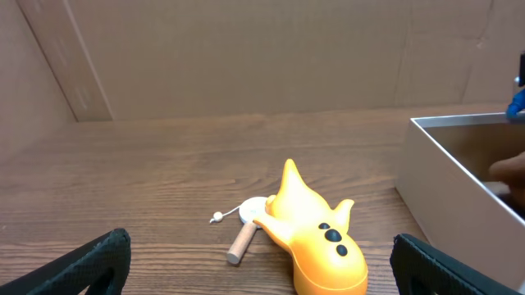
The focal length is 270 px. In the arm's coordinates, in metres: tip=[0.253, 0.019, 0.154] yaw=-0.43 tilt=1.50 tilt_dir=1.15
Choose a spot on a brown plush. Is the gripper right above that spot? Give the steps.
Brown plush: pixel (507, 169)
Spot straight below the gripper: below the image
Error right in the image ≈ 0.250 m
Error up in the image ≈ 0.164 m
Image right, in the arm's axes = (cos(yaw), sin(yaw)) = (cos(-0.43), sin(-0.43)) = (0.909, -0.417)
Image up, in the arm's axes = (-sin(yaw), cos(yaw)) = (0.417, 0.909)
Move = error right · image right + error up · image up = 0.250 · (0.909, -0.417) + 0.164 · (0.417, 0.909) = (0.296, 0.045) m
Goal = tip + move = (0.253, 0.019) + (0.296, 0.045) = (0.549, 0.064) m
Distance to move = √(0.296² + 0.045²) = 0.299 m
Lined up (within 0.02 m)? 0.299 ≥ 0.02, so no
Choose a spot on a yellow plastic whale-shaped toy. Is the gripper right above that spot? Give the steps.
Yellow plastic whale-shaped toy: pixel (307, 226)
Spot straight below the gripper: below the image
Error right in the image ≈ 0.033 m
Error up in the image ≈ 0.108 m
Image right, in the arm's axes = (cos(yaw), sin(yaw)) = (cos(-0.43), sin(-0.43)) = (0.909, -0.417)
Image up, in the arm's axes = (-sin(yaw), cos(yaw)) = (0.417, 0.909)
Move = error right · image right + error up · image up = 0.033 · (0.909, -0.417) + 0.108 · (0.417, 0.909) = (0.075, 0.084) m
Goal = tip + move = (0.253, 0.019) + (0.075, 0.084) = (0.328, 0.103) m
Distance to move = √(0.075² + 0.084²) = 0.113 m
Lined up (within 0.02 m)? 0.113 ≥ 0.02, so no
